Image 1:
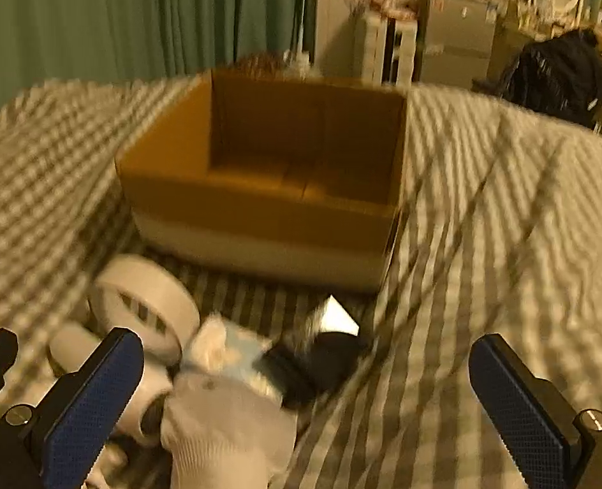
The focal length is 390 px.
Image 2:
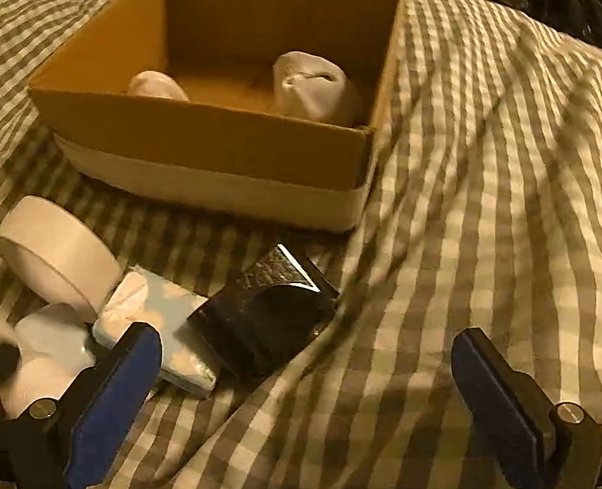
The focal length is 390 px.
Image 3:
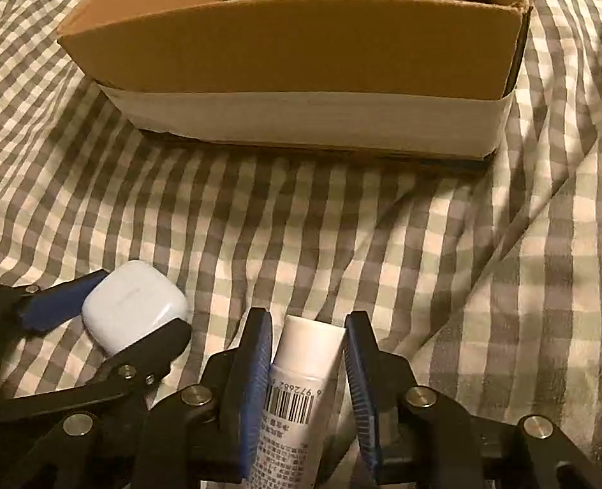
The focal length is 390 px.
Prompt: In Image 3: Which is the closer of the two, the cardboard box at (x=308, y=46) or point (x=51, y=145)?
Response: The cardboard box at (x=308, y=46)

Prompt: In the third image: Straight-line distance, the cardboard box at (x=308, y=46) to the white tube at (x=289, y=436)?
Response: About 12.8cm

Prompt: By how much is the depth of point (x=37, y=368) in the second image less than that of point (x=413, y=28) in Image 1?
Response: 149.7cm

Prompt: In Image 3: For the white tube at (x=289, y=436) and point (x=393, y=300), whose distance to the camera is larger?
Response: Point (x=393, y=300)

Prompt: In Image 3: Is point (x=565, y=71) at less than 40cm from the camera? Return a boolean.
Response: True

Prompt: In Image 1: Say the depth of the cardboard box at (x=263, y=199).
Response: About 26.2cm

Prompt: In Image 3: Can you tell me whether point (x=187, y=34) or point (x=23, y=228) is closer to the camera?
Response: Point (x=187, y=34)

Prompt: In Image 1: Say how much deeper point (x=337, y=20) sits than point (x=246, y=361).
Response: About 174.9cm

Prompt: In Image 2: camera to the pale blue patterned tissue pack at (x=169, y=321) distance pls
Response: About 19.8cm

